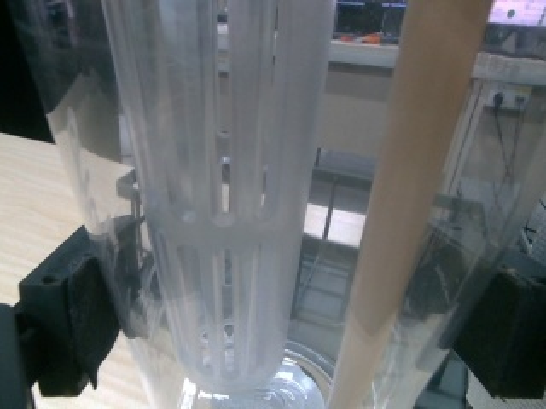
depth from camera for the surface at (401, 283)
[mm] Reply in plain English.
The z-distance from the camera to the surface at (401, 283) is 68 mm.
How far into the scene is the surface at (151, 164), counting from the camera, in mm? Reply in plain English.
The surface at (151, 164) is at a depth of 62 mm.
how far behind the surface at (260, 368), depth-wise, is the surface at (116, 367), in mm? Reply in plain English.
How much farther the surface at (116, 367) is than the surface at (260, 368) from the camera: 140 mm.
